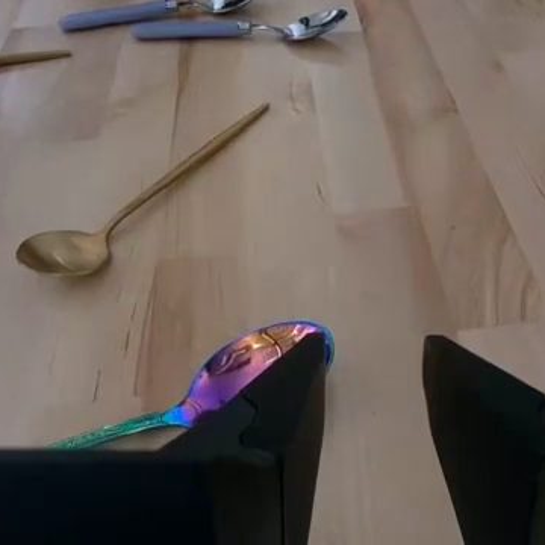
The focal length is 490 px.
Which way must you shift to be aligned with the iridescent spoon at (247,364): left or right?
Left for the iridescent spoon at (247,364).
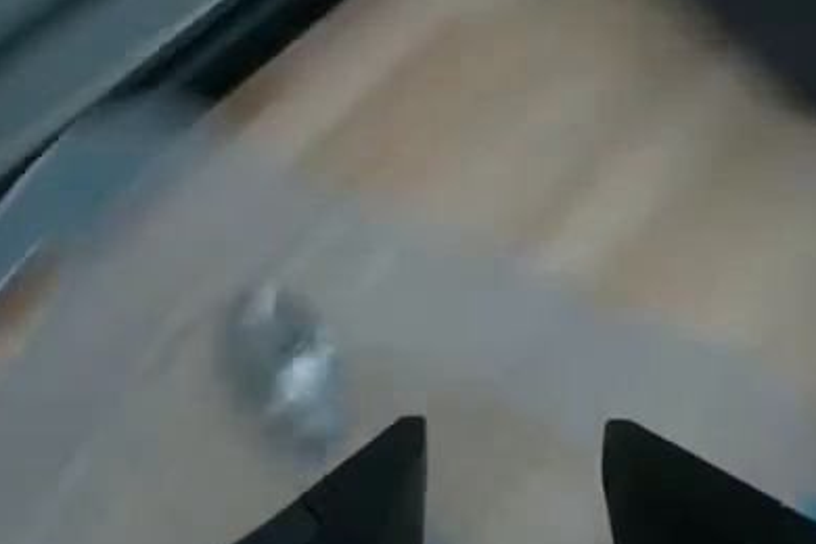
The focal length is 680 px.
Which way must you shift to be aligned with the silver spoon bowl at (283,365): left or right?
Left for the silver spoon bowl at (283,365).
